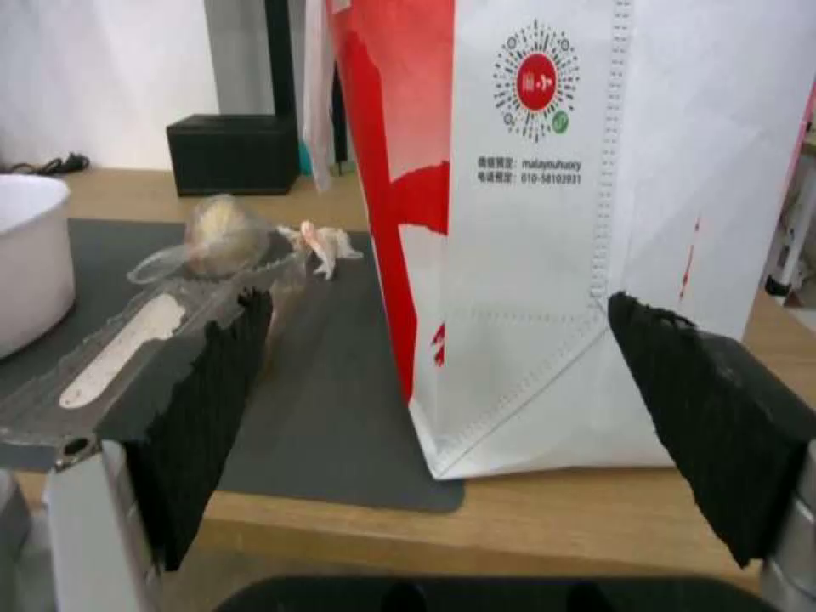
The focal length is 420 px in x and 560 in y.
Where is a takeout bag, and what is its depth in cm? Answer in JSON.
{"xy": [552, 213], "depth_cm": 23.5}
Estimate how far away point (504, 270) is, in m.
0.247
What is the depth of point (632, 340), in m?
0.112
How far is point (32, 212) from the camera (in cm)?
47.4
